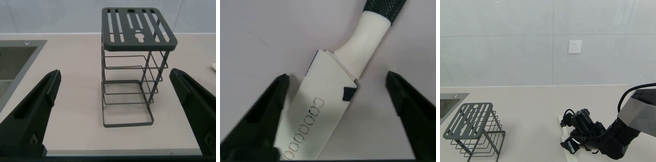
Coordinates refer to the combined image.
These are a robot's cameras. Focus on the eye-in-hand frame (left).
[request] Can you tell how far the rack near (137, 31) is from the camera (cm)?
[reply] 23.9 centimeters
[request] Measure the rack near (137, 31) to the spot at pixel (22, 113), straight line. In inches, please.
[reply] 8.2 inches
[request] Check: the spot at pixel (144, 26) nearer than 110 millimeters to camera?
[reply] No
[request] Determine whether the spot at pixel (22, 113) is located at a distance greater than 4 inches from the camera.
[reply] No
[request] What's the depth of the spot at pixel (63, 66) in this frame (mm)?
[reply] 492 millimeters
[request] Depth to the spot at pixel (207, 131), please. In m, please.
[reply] 0.084 meters
